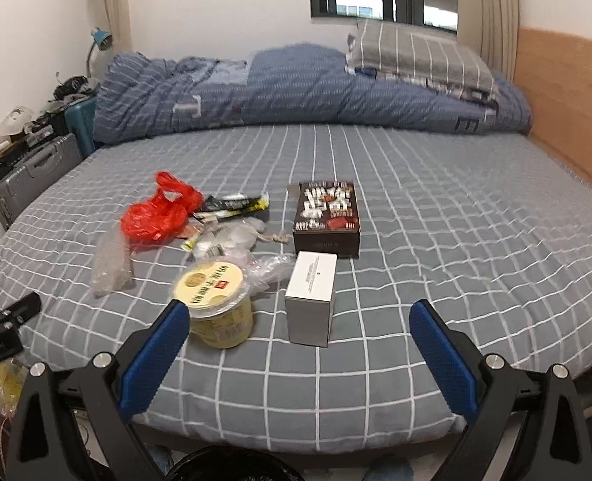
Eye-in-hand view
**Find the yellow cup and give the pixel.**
<218, 303>

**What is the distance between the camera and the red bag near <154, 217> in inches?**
~16.1 inches.

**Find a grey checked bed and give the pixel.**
<427, 250>

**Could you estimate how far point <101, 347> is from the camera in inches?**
~10.4 inches.

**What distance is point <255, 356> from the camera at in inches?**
~10.4 inches.

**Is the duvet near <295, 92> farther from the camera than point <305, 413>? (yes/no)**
Yes.

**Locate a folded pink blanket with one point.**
Not in view.

